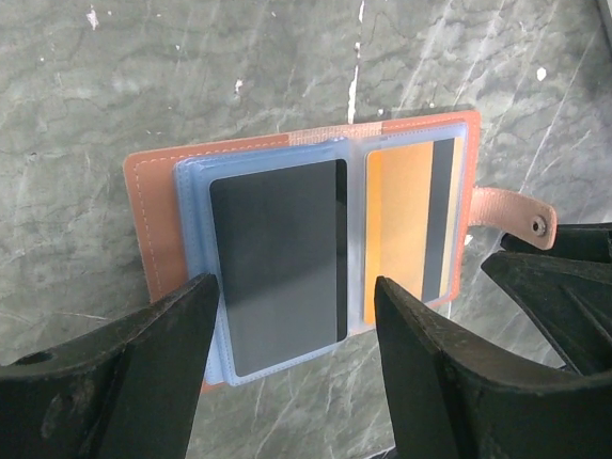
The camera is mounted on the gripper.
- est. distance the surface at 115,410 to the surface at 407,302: 74 mm
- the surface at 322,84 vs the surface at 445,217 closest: the surface at 322,84
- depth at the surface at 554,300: 186 mm
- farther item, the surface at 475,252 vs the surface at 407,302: the surface at 475,252
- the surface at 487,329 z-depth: 271 mm
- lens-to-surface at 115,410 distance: 71 mm
